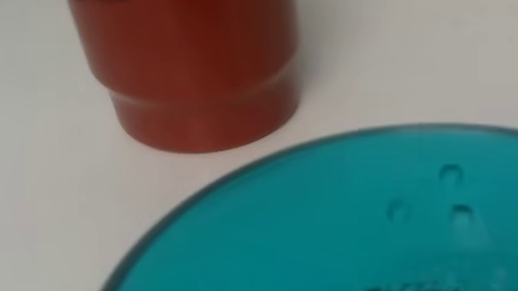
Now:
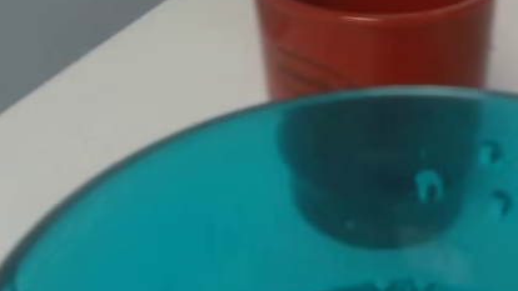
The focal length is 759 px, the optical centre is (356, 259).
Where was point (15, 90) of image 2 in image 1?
out of view
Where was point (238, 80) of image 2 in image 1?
hidden
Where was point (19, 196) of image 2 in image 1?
out of view
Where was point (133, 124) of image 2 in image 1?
out of view
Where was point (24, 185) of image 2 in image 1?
out of view
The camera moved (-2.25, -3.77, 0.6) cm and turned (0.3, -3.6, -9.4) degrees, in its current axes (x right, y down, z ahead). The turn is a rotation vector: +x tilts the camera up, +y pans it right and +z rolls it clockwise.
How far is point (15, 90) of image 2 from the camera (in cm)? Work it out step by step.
In image 1: out of view, so can't triangulate
Estimated depth ≈ 54.5 cm
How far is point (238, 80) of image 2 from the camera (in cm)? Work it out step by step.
In image 1: hidden, so can't triangulate
Estimated depth ≈ 39.5 cm
